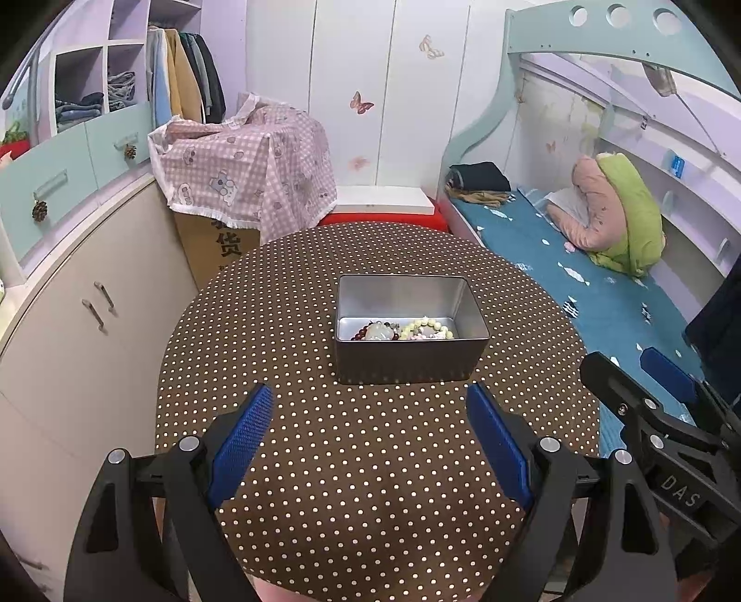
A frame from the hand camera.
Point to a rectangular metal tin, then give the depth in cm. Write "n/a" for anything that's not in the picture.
(410, 366), 27 cm
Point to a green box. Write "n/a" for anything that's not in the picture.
n/a
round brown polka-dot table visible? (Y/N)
Y
